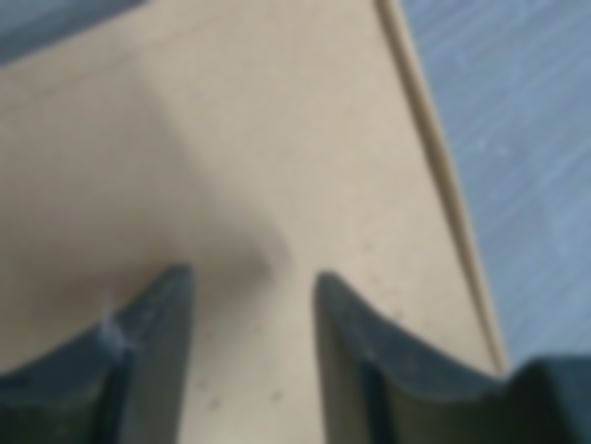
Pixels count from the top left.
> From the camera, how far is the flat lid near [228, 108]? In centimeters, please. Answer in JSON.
{"result_cm": 14.3}
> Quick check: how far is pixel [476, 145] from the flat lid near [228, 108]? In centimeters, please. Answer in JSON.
{"result_cm": 17.8}
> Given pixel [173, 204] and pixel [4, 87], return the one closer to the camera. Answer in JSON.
{"result": "pixel [4, 87]"}
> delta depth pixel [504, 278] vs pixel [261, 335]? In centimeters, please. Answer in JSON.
{"result_cm": 15.1}
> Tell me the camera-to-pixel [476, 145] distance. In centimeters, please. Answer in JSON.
{"result_cm": 28.4}
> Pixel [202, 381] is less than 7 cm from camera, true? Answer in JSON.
{"result": false}
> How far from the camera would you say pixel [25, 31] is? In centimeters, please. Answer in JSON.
{"result_cm": 16.8}
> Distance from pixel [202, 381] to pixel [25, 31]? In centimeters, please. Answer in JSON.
{"result_cm": 12.2}
